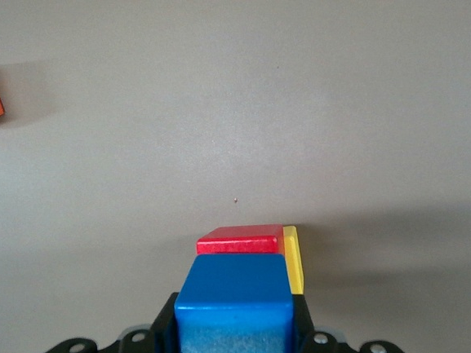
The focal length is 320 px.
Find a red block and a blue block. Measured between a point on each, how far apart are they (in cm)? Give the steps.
Red block: pixel (239, 238), depth ~ 18.7 cm
Blue block: pixel (234, 303), depth ~ 13.6 cm
Gap in the image plane ~ 2.1 cm
Depth gap = 18.7 - 13.6 = 5.1 cm
Distance = sqrt(gap in the image plane**2 + depth gap**2) = sqrt(2.1**2 + 5.1**2) = 5.5 cm
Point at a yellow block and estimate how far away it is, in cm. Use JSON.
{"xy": [292, 252], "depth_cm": 23.1}
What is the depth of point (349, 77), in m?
0.263
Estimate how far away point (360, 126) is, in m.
0.265
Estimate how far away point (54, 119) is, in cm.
29.7
